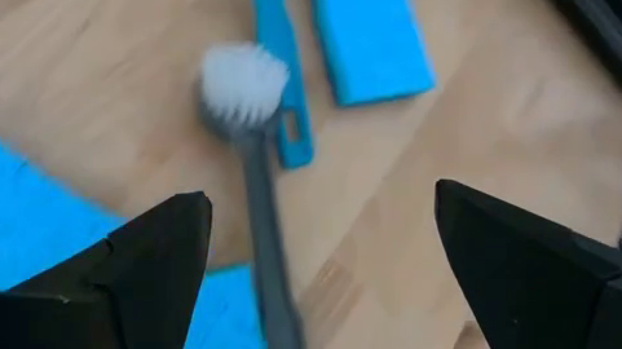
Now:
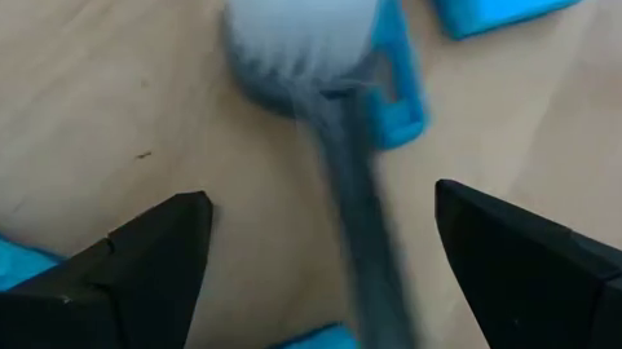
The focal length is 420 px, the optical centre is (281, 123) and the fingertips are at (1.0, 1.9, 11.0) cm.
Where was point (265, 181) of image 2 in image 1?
[210, 179]
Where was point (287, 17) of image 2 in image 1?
[232, 91]
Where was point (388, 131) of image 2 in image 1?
[288, 157]
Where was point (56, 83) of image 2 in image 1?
[99, 108]
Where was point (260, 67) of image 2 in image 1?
[215, 114]
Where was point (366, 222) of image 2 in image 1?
[264, 216]
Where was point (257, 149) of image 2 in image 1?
[209, 160]
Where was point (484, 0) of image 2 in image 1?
[356, 86]
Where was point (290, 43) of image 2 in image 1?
[231, 104]
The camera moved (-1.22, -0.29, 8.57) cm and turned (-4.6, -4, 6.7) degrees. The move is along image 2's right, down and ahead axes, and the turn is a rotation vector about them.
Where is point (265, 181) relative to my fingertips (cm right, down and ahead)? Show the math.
Same point in image 1: (210, 179)
Lens distortion: small
With the camera's turn undone = (210, 179) rotated by (4.6, 4, -6.7) degrees = (245, 151)
Disparity in y = 151 - 181 = -30 px
Pixels from centre = 151 - 123 = 28 px
Depth = (focal length · move down - pixels from centre · move ahead) / disparity = (420 · (-0.29) - 28 · 8.57) / (-30) = (-121.8 - 239.96) / (-30) = -361.76 / (-30) = 12.1 cm
Right of the camera = (x - centre x) · depth / focal length = (265 - 281) · 12.1 / 420 = -0.5 cm
Down from the camera = (y - centre y) · depth / focal length = (181 - 123) · 12.1 / 420 = 1.7 cm
From the fingertips = (right, down, depth) - fingertips = (-0.5, 1.7, 12.1) - (1.0, 1.9, 11.0) = (-1.5, -0.2, 1.1) cm
Between the fingers? maybe
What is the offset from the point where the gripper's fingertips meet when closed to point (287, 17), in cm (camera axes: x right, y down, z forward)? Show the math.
Same point in image 1: (232, 91)
Lens distortion: small
With the camera's turn undone = (232, 91) rotated by (4.6, 4, -6.7) degrees = (256, 61)
Disparity in y = 61 - 17 = 44 px
Pixels from centre = 61 - 123 = -62 px
Depth = (focal length · move down - pixels from centre · move ahead) / disparity = (420 · (-0.29) - (-62) · 8.57) / 44 = (-121.8 - (-531.34)) / 44 = 409.54 / 44 = 9.3 cm
Right of the camera = (x - centre x) · depth / focal length = (287 - 281) · 9.3 / 420 = 0.1 cm
Down from the camera = (y - centre y) · depth / focal length = (17 - 123) · 9.3 / 420 = -2.3 cm
From the fingertips = (right, down, depth) - fingertips = (0.1, -2.3, 9.3) - (1.0, 1.9, 11.0) = (-0.9, -4.2, -1.7) cm
Between the fingers? no
